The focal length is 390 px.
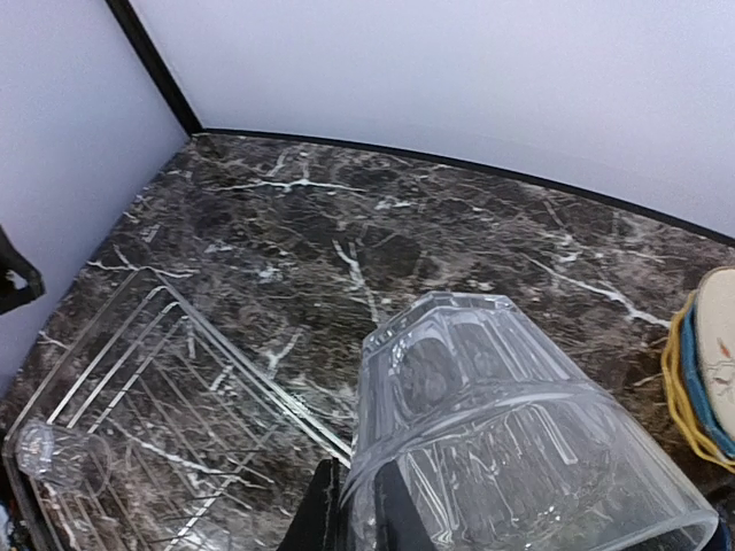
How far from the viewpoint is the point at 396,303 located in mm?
423

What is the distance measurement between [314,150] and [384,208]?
185 millimetres

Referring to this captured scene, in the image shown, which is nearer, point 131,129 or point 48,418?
point 48,418

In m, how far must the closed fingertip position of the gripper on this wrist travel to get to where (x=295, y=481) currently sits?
0.293

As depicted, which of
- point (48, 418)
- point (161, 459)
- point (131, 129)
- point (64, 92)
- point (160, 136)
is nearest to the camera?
point (161, 459)

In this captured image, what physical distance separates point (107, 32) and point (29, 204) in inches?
13.69

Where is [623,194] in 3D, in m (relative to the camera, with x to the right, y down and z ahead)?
(0.354, -0.109, 0.433)

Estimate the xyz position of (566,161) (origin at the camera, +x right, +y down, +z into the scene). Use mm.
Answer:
(272, -149, 446)

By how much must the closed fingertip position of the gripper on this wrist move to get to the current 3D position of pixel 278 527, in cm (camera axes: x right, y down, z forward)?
(-7.5, 18.7, 22.5)

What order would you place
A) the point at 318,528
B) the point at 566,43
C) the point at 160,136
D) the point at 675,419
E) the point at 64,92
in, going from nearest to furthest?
the point at 318,528
the point at 675,419
the point at 566,43
the point at 64,92
the point at 160,136

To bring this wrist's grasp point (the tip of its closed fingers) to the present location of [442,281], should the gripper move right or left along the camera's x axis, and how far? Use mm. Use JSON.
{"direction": "right", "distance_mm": 94}

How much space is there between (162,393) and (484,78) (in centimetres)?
54.4

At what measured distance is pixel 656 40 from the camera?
261 mm

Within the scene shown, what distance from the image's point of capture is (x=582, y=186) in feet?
1.510

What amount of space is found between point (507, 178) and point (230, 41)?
47.9 centimetres

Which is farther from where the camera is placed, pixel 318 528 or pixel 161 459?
pixel 161 459

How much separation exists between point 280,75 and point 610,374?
1.980ft

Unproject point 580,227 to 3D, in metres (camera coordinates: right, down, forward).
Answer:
(0.268, -0.058, 0.417)

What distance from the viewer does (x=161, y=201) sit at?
25.35 inches

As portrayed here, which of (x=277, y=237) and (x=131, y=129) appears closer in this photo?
(x=277, y=237)

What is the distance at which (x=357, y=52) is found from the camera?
0.465 metres

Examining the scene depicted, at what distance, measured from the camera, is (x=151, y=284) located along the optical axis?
1.750ft

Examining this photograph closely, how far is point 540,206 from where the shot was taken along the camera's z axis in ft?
1.468

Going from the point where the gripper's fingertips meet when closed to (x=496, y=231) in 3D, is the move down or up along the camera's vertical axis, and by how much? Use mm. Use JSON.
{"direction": "up", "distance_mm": 105}

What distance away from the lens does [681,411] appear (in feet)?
0.825

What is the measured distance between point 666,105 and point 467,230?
28.4 centimetres

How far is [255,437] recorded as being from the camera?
37.4cm
